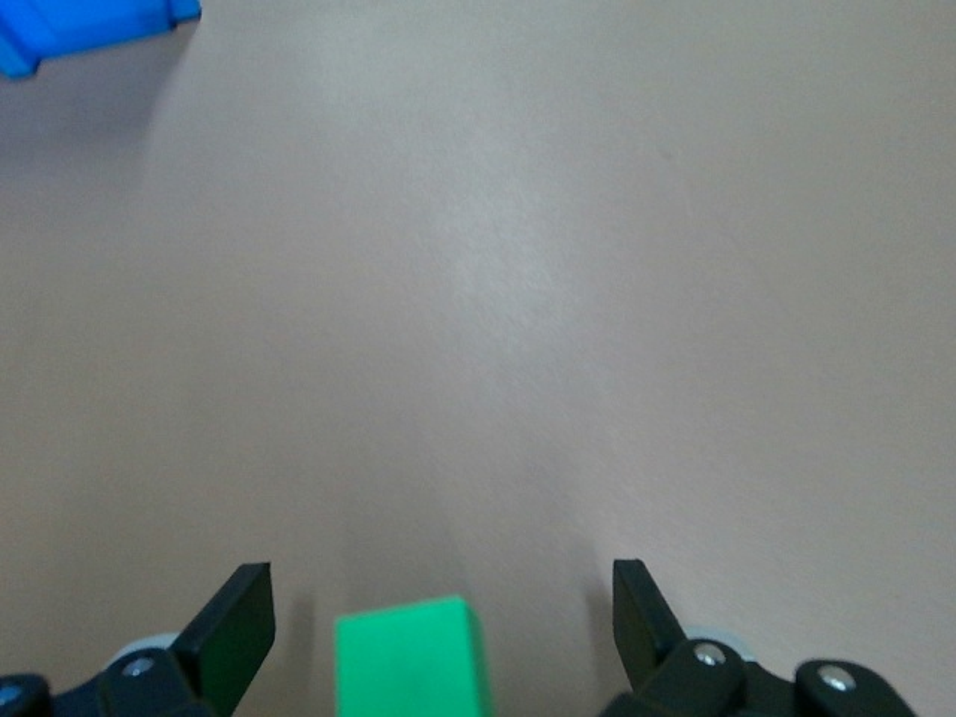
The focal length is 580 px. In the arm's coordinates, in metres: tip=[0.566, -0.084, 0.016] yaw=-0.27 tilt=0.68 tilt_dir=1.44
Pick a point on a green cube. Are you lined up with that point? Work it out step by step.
Green cube: at (410, 660)
Going straight down, the gripper lands at: (456, 587)
Offset right in the image: about -0.006 m
Offset up in the image: about -0.023 m
Image right, in the arm's axes = (cos(yaw), sin(yaw)) = (cos(-0.27), sin(-0.27)) = (0.964, -0.267)
Image up, in the arm's axes = (-sin(yaw), cos(yaw)) = (0.267, 0.964)
Move = offset right * image right + offset up * image up = -0.006 * (0.964, -0.267) + (-0.023) * (0.267, 0.964) = (-0.012, -0.021) m
Goal = tip + move = (0.566, -0.084) + (-0.012, -0.021) = (0.554, -0.105) m
Length of the move = sqrt((-0.012)^2 + (-0.021)^2) = 0.024 m
Lined up (within 0.02 m)? 0.024 >= 0.02, so no
